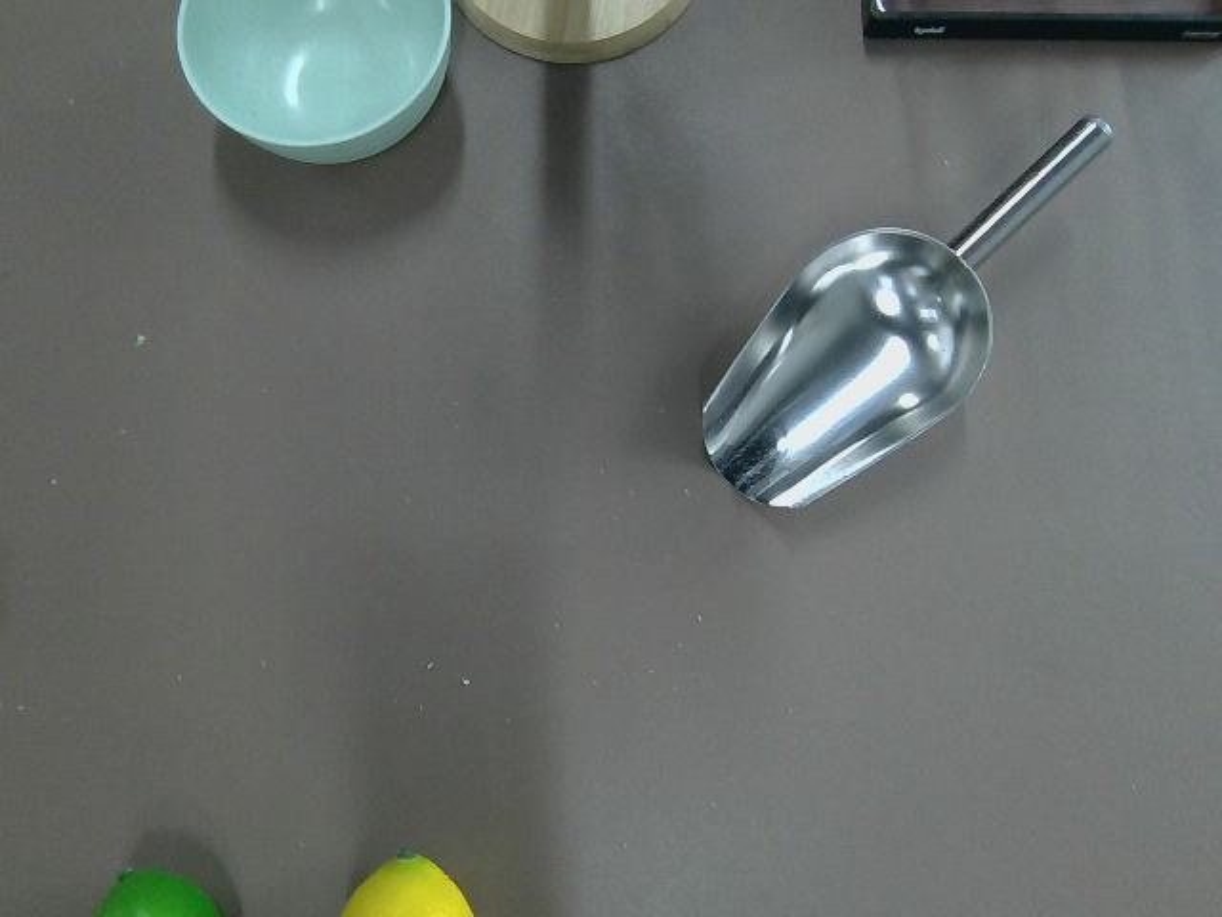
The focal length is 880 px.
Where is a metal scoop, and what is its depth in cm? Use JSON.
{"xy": [867, 352], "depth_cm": 42.5}
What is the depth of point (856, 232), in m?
0.47
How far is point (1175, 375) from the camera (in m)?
0.45
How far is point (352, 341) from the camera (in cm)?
46.3
